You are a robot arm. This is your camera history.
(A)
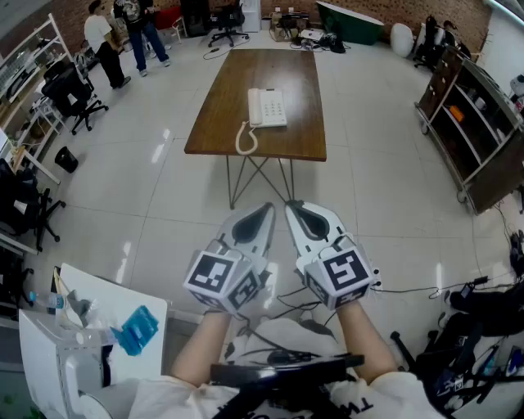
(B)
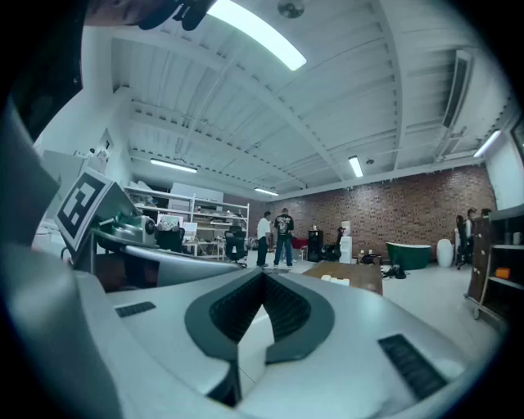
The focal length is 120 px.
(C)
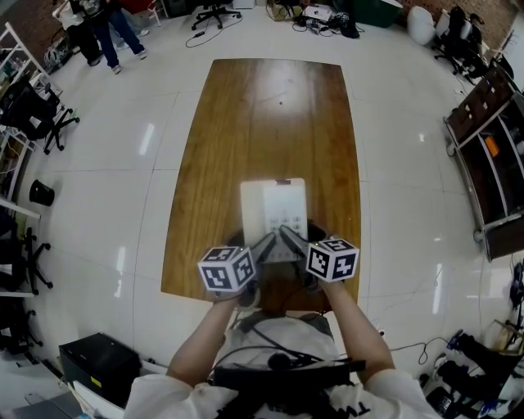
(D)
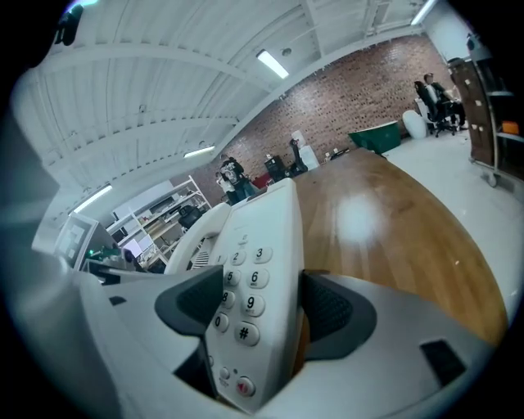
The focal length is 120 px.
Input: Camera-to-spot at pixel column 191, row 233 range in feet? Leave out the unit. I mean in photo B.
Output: 8.1
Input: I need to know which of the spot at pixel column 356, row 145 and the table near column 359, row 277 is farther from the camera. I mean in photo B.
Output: spot at pixel column 356, row 145
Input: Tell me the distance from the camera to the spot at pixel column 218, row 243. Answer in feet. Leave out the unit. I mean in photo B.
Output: 11.5
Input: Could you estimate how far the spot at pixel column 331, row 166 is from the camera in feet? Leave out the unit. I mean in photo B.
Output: 9.5
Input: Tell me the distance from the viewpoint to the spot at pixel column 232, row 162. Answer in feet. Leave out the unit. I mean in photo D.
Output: 8.1
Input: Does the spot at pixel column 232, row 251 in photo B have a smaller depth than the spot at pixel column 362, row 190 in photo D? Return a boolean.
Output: False
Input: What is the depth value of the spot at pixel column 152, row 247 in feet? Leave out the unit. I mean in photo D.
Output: 6.0
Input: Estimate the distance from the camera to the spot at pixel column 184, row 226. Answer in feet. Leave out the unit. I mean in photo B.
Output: 8.6
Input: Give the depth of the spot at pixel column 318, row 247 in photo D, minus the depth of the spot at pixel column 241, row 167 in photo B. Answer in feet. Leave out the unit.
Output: -11.2
